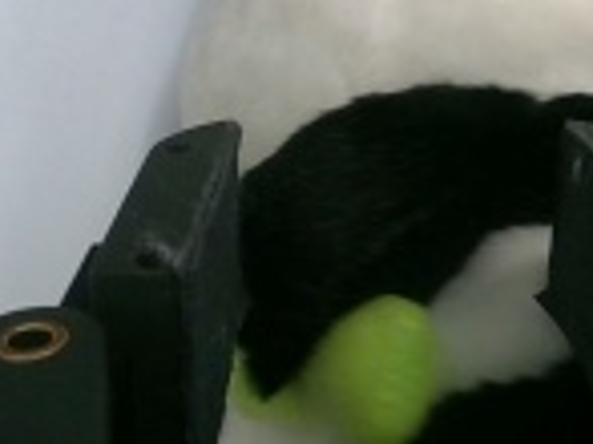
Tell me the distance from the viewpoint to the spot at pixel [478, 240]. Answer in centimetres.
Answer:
13.7 centimetres.
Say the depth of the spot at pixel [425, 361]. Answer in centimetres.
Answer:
12.8 centimetres.
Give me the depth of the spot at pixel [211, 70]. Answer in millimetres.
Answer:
186 millimetres.
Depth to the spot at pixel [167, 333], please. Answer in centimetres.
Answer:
7.7 centimetres.
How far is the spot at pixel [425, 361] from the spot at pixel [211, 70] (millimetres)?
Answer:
87 millimetres.
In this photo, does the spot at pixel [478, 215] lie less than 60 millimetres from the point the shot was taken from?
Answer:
No.
